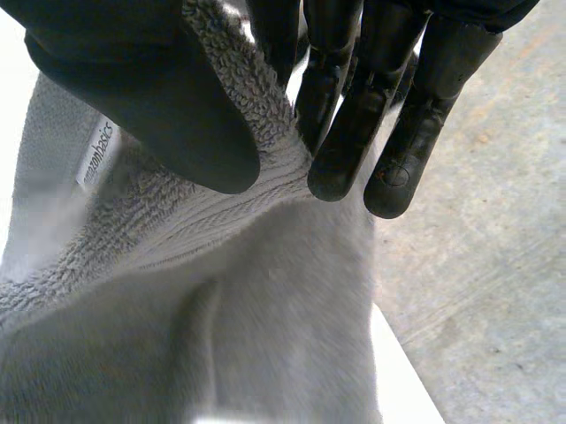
Query: I'd like the distance from the camera to the surface at (445, 205). In centimetres, please. Reply in plain English.
Result: About 76.2 centimeters.
Query: The surface at (497, 205) — depth? In centimetres, please. Reply in plain English.
Result: It's roughly 69.0 centimeters from the lens.
Query: Estimate the distance between the camera and the surface at (445, 343). In centimetres, please. Reply in plain English.
Result: Its depth is about 67.3 centimeters.
Query: How far is the surface at (470, 305) from me, looking through this camera? In centimetres, please. Reply in plain English.
Result: I'd estimate 66.6 centimeters.
Query: If I'm looking through this camera, how far away is the surface at (472, 287)? In centimetres, please. Reply in plain English.
Result: The depth is 67.3 centimeters.
Query: Let me know the depth of the surface at (461, 302). In centimetres, please. Reply in plain English.
Result: I'd say 67.7 centimeters.
Query: What distance is the surface at (397, 318) from the camera at? In centimetres, please. Reply in plain English.
Result: 75.3 centimeters, roughly.
Query: Roughly how far is the surface at (445, 205) from the surface at (461, 302) in the actual scene? In centimetres, please. Reply in plain English.
Result: Looks like 21.0 centimeters.
